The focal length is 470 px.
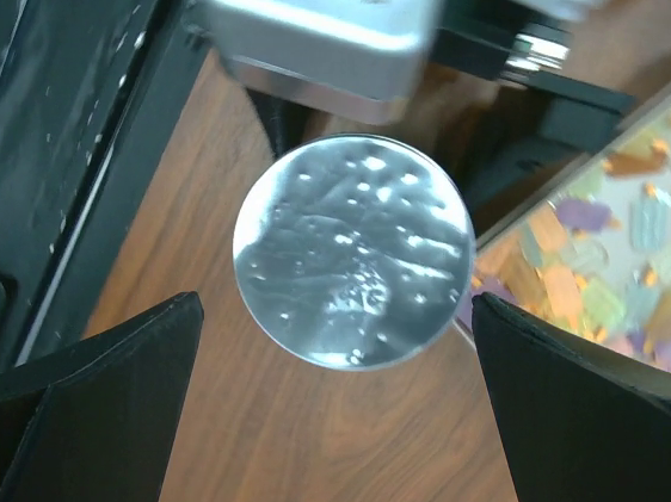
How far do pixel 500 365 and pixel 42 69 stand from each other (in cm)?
26.9

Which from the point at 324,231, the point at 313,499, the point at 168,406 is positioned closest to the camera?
the point at 168,406

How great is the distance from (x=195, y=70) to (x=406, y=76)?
0.692 ft

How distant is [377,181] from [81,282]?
0.225 m

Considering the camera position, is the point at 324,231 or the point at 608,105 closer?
the point at 608,105

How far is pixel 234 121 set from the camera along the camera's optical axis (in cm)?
25.2

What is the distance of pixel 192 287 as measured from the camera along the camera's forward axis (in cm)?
27.4

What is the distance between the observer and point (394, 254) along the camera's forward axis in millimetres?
161

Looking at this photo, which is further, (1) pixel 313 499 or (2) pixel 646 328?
(1) pixel 313 499

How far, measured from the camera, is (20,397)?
70 mm

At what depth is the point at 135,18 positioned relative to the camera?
9.51 inches

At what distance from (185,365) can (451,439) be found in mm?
200

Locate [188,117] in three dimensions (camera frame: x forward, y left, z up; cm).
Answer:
(25.3, 8.0, 7.2)

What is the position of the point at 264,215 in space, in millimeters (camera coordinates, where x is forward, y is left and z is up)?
(161, 24, 12)

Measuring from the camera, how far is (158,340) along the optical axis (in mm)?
117

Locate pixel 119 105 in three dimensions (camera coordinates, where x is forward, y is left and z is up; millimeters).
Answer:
(256, 118, 80)

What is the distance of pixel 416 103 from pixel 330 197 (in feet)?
0.361

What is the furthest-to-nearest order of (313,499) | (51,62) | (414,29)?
(313,499)
(51,62)
(414,29)

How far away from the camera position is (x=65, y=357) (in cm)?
9.3

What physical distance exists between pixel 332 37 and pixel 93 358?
0.075 metres

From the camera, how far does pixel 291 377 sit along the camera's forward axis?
282 mm

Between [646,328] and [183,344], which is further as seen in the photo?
[646,328]

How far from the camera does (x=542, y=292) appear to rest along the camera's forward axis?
9.65 inches
